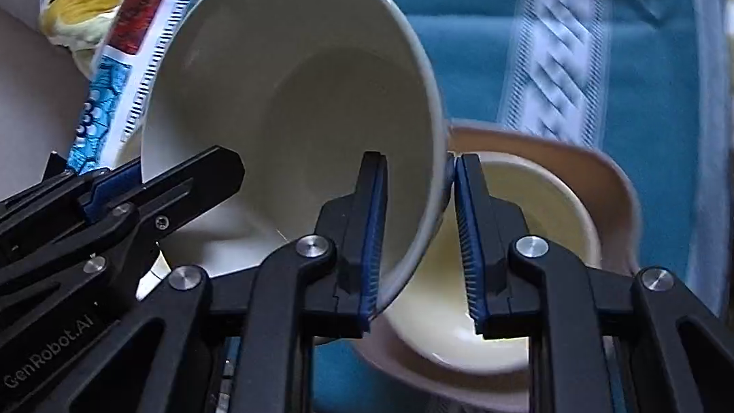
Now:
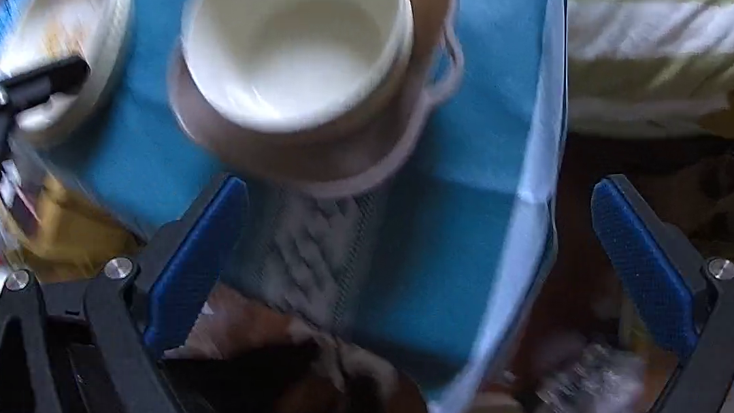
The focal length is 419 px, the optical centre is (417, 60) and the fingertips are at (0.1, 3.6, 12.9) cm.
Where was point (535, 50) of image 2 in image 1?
[688, 217]
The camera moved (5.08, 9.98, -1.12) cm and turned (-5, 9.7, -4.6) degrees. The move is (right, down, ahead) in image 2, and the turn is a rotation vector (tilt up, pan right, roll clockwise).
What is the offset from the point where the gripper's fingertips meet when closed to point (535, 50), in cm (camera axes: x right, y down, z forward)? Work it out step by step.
Same point in image 1: (688, 217)
Lens distortion: too large to triangulate
Depth by eye ~ 25.2 cm
Right of the camera ~ 7.4 cm
Down from the camera ~ -0.7 cm
From the fingertips = (right, down, depth) - fingertips = (7.4, -0.7, 25.2) - (0.1, 3.6, 12.9) = (7.3, -4.3, 12.3) cm
Between the fingers? no
